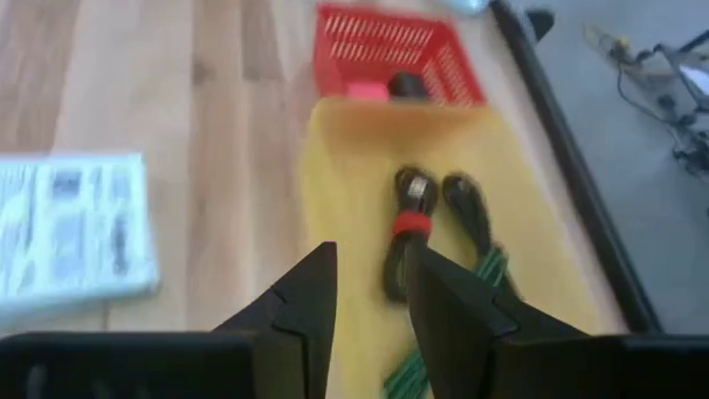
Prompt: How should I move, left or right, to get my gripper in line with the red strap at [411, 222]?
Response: right

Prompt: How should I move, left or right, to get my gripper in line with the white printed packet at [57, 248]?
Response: left

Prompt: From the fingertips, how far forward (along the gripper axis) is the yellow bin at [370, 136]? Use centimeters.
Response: approx. 23.2 centimeters

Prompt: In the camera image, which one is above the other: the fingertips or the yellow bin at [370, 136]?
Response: the yellow bin at [370, 136]

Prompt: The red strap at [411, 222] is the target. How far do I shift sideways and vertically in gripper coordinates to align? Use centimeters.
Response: 4.7 centimeters to the right / 7.2 centimeters down

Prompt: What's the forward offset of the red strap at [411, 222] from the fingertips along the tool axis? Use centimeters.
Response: approx. 17.4 centimeters

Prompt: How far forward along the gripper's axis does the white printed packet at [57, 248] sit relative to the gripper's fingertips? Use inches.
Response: approx. 3.3 inches

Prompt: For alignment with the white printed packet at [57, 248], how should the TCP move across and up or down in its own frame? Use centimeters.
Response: 16.2 centimeters to the left / 4.5 centimeters down

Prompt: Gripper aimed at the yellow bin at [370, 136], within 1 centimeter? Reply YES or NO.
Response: NO

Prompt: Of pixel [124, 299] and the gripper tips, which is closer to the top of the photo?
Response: the gripper tips

